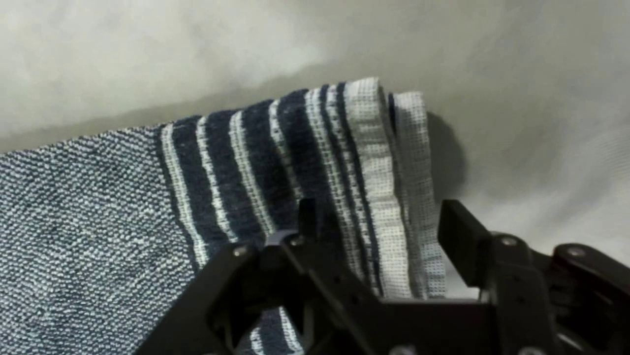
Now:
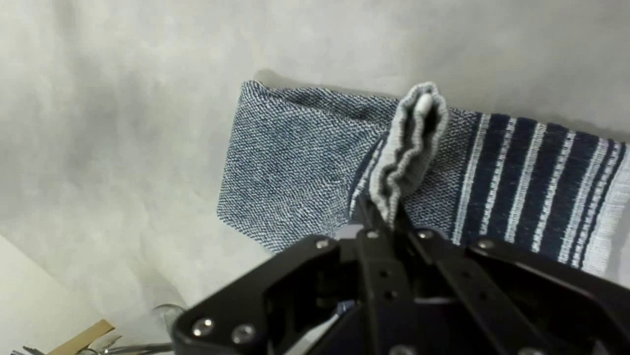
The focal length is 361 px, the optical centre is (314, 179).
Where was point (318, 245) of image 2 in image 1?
on the gripper
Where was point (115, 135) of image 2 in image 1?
out of view
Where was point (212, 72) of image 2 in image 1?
out of view
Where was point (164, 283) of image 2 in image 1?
out of view
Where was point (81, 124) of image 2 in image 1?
out of view
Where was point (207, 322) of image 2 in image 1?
on the gripper
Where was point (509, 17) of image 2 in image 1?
[301, 26]
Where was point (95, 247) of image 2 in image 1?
out of view
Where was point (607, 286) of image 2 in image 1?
on the gripper
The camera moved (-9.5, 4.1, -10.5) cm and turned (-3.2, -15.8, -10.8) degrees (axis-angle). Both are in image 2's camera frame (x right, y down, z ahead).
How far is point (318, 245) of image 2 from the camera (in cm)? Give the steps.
Match in image 1: it moves with the camera, so can't triangulate
Depth by eye ≈ 11.8 cm
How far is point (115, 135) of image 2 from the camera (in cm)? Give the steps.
Match in image 1: out of view, so can't triangulate
Depth by eye ≈ 53.6 cm
